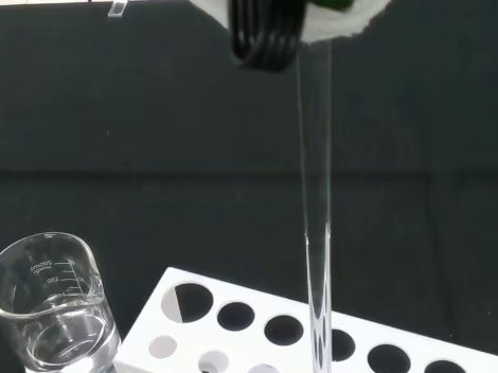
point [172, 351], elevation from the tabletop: 80 millimeters
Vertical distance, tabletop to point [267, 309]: 90 millimeters
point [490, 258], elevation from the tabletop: 0 millimeters
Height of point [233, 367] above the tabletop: 91 millimeters
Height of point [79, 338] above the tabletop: 63 millimeters
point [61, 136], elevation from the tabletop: 0 millimeters
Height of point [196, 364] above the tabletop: 92 millimeters
